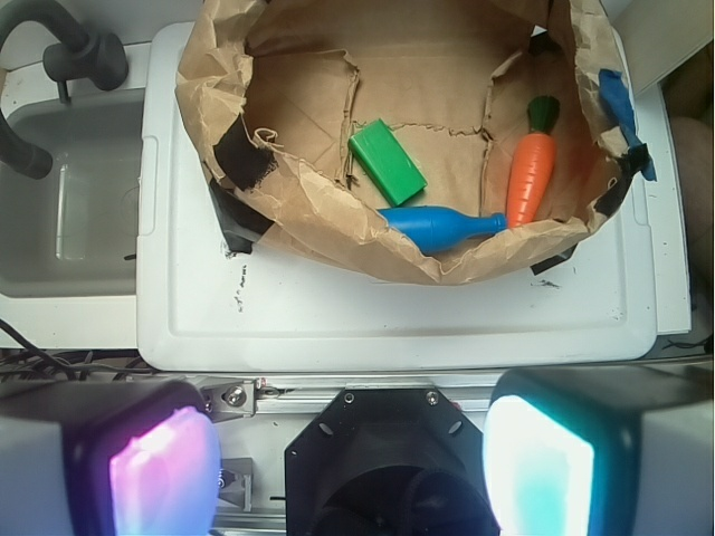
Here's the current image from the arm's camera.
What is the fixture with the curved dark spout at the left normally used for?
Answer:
It is a tap, normally used for running water into the sink.
Are the camera and point (393, 133) more than 500 millimetres apart? (Y/N)
Answer:
N
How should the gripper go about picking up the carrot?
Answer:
Reach down through the bag's opening and close gently around the middle of its orange body, keeping clear of the paper sides.
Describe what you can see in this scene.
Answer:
An open brown paper bag holds a green block, a blue bottle-shaped object and an orange carrot with a green top. The bag sits on a white plastic surface, with a grey sink and a dark tap to the left. Two gripper fingers with glowing pink and cyan tips show at the bottom.
